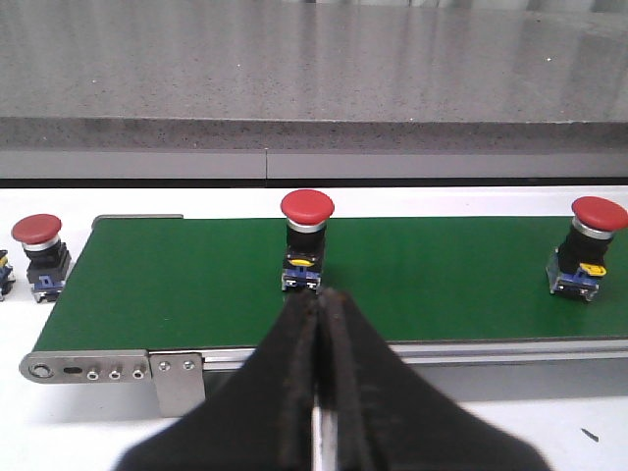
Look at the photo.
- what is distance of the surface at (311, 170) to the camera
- 61.9 centimeters
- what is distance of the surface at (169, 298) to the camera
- 35.8 centimeters
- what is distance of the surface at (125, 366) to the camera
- 31.5 centimeters
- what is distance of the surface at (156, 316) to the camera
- 34.2 centimeters
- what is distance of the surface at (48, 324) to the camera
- 33.2 centimeters
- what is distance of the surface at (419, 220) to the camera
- 45.9 centimeters
